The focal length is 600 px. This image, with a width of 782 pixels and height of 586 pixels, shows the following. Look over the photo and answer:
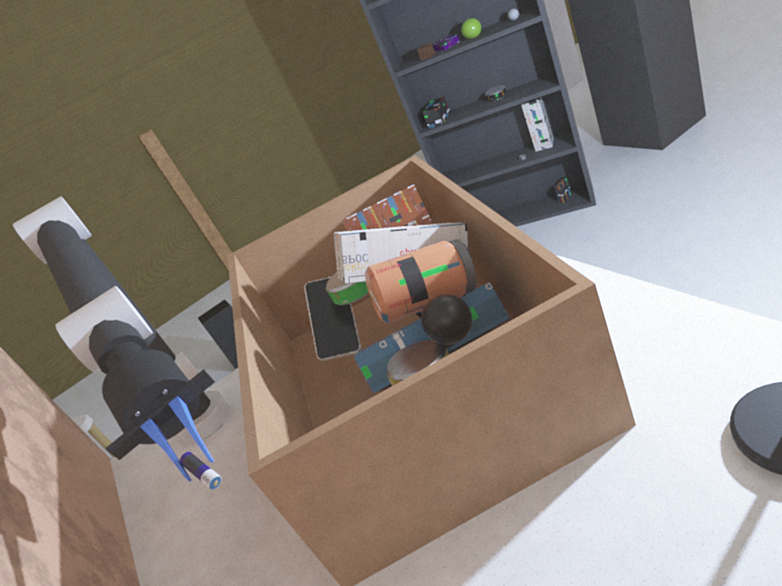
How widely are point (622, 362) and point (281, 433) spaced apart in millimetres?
462

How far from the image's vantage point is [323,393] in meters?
1.02

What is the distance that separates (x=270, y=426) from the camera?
713mm

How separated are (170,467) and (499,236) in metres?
0.69

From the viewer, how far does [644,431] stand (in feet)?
2.33

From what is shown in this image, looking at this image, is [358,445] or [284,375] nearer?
[358,445]

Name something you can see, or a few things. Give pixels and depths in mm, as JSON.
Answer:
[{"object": "phone", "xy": [331, 323], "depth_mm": 1008}, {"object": "ball", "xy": [447, 319], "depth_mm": 748}]

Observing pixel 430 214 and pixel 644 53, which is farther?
pixel 644 53

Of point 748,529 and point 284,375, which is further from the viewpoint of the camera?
point 284,375

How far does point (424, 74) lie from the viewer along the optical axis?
250.9 cm

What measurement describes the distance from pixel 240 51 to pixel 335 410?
281.4 centimetres

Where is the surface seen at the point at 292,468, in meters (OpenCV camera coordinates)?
(-0.099, 0.178, 0.604)

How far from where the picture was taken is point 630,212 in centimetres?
239.7

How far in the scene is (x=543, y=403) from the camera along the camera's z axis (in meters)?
0.66

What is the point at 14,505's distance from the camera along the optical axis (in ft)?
2.19

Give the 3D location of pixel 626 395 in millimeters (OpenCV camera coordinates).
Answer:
(274, 119, 694)

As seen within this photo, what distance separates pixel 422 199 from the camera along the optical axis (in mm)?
1159

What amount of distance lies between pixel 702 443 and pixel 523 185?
218.2 centimetres
